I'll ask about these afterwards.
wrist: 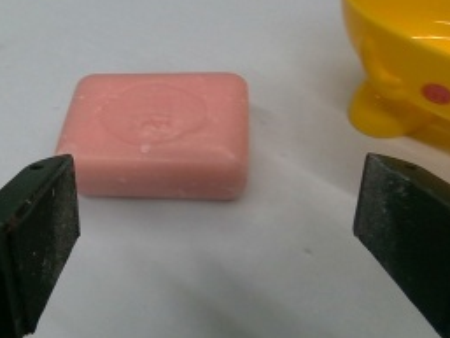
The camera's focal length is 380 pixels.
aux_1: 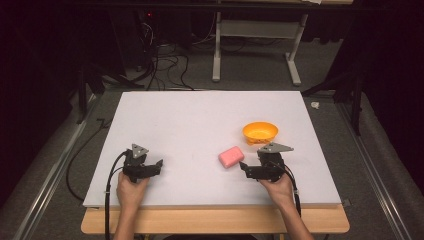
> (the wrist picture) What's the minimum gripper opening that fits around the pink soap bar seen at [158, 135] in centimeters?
7.4 centimetres
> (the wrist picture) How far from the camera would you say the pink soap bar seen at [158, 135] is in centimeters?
14.8 centimetres
